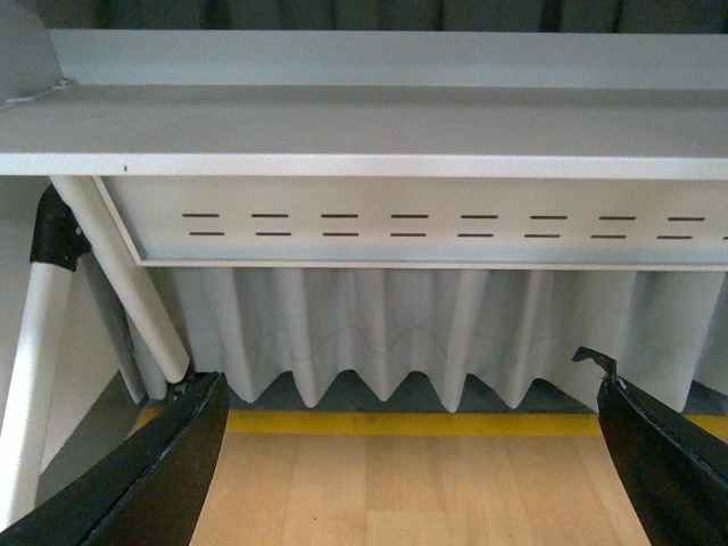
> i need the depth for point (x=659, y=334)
About 71.3 cm
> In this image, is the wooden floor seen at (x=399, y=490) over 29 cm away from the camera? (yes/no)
Yes
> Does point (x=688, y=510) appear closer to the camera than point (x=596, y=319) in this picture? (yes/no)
Yes
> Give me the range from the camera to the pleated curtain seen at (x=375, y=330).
About 75.2 cm
